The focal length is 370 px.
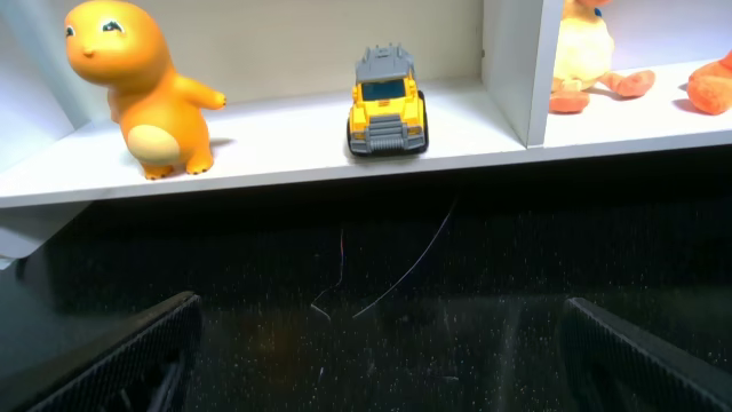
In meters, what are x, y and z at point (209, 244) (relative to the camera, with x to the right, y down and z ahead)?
(-0.160, 0.040, 0.400)

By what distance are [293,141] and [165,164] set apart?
11.2 cm

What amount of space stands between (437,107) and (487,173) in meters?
0.115

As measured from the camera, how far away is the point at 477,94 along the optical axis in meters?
0.387

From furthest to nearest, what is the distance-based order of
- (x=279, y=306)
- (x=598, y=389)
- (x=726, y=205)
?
(x=726, y=205) → (x=279, y=306) → (x=598, y=389)

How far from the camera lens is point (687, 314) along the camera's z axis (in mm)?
254

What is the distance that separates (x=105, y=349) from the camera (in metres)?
0.070

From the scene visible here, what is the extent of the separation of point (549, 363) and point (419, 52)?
1.133ft

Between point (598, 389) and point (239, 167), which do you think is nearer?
point (598, 389)

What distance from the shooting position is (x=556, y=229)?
34.4 cm

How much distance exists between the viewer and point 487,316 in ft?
0.901

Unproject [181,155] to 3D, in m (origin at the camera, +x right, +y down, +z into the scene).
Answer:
(-0.149, -0.044, 0.311)

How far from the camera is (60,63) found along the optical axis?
465 millimetres

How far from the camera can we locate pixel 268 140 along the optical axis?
36.2 cm

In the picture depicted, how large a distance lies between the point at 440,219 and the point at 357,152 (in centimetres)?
14.1

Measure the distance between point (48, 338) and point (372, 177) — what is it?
0.354 metres

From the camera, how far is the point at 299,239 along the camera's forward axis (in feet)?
1.259

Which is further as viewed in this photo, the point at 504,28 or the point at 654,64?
the point at 654,64

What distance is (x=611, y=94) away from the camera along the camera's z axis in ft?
1.051

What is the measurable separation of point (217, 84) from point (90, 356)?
464mm

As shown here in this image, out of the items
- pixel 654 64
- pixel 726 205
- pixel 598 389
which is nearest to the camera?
pixel 598 389

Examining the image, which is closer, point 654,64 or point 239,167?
point 239,167

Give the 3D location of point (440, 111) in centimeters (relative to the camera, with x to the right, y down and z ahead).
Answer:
(8.1, -9.3, 36.1)
